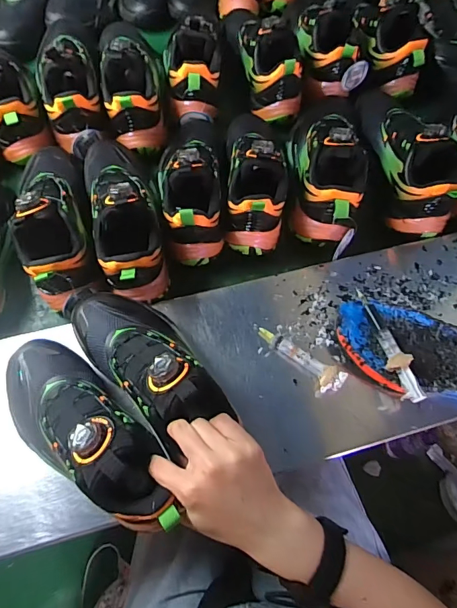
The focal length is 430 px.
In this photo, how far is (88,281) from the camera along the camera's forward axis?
0.530 meters

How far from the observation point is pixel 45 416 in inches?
16.12

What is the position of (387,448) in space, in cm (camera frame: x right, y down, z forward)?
(43.0, 39.2, 115.2)

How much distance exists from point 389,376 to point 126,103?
0.485 m

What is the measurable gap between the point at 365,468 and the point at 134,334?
954mm

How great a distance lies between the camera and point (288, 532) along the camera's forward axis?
34.8 centimetres

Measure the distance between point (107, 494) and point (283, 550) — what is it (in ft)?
0.490

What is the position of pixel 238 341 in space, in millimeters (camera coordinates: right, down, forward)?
(13, 46, 530)

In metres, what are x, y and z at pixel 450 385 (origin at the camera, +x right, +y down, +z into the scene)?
(0.251, 0.092, 0.480)

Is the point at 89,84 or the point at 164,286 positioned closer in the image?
the point at 164,286

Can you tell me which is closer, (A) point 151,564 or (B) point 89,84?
(A) point 151,564

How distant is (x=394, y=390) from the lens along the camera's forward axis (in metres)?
0.504

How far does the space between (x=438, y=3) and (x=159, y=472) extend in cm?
86.0

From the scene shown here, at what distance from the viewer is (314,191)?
551 millimetres

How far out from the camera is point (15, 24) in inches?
28.60

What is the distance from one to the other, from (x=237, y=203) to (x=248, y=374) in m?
0.214

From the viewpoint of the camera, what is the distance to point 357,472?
1.160 meters

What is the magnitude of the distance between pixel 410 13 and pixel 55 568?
1348mm

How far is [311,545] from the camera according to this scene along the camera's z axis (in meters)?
0.350

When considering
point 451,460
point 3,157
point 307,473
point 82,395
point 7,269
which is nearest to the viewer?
point 82,395

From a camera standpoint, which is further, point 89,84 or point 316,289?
point 89,84

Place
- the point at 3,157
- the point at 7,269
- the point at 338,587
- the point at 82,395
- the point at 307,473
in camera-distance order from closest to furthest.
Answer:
the point at 338,587, the point at 82,395, the point at 307,473, the point at 7,269, the point at 3,157

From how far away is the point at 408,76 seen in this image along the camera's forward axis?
0.721m
